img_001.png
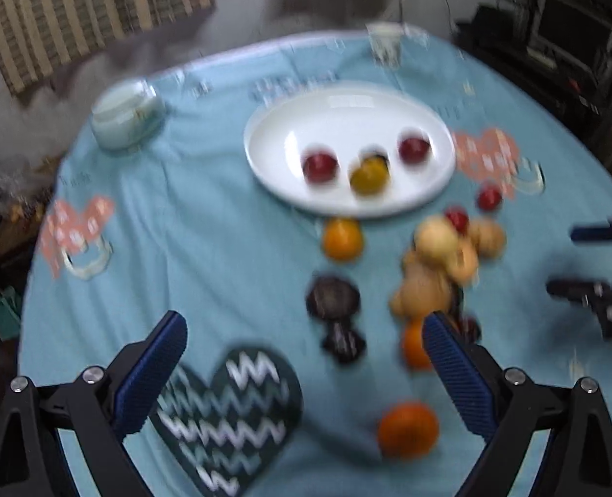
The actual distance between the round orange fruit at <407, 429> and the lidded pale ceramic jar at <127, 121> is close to 0.509 m.
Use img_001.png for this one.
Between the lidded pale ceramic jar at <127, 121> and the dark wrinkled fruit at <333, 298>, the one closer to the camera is the dark wrinkled fruit.
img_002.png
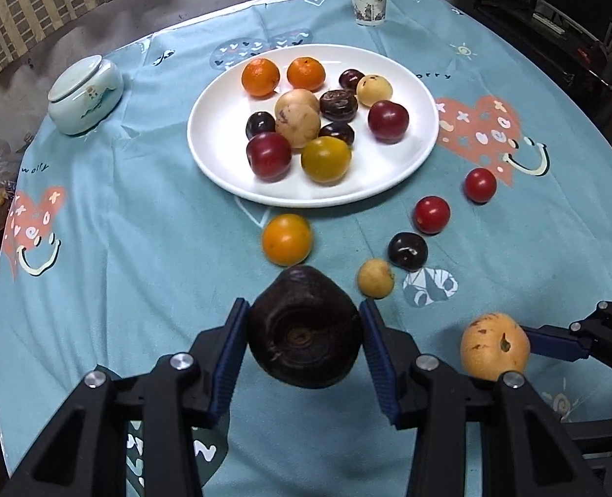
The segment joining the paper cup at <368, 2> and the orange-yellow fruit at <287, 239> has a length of 0.441 m.
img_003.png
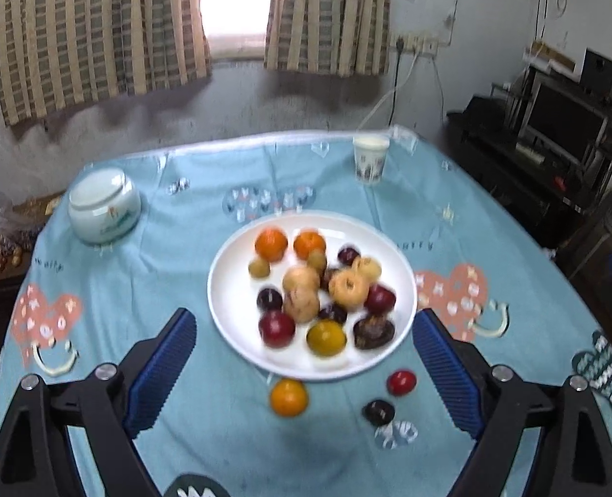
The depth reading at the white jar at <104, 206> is 0.385 m.
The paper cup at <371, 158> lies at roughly 0.538 m from the camera.
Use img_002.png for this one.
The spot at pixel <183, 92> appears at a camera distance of 0.353 m.
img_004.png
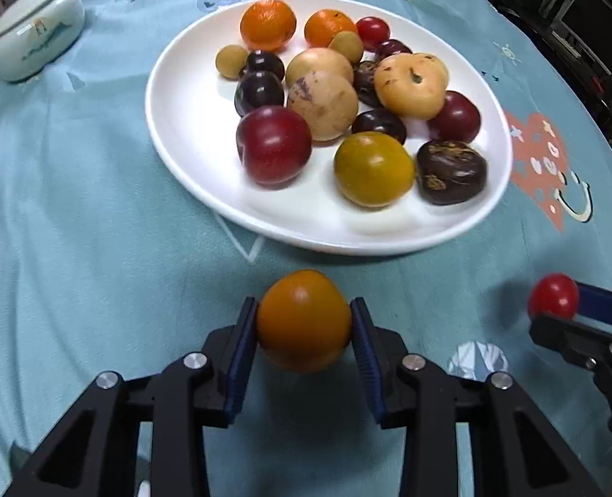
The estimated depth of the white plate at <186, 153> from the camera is 0.145 m.
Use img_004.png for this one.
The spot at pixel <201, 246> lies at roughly 0.152 m from the camera.
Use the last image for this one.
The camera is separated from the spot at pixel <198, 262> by 0.149 m.
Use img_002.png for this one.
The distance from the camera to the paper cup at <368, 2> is 0.366 m.
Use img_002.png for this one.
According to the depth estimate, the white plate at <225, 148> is 0.284 m from the camera.
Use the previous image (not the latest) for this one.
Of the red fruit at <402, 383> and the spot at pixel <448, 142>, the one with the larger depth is the spot at pixel <448, 142>.
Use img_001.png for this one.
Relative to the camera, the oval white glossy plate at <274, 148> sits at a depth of 0.363 m.
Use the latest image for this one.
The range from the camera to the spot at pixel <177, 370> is 0.073 m.
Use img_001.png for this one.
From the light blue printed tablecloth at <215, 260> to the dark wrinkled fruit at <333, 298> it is 0.124 m.
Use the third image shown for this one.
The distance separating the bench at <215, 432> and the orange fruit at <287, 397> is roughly 0.084 m.
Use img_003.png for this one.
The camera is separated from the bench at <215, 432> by 0.250 m.
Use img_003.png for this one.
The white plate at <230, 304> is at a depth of 0.351 m.
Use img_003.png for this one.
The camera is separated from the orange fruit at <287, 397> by 0.261 m.
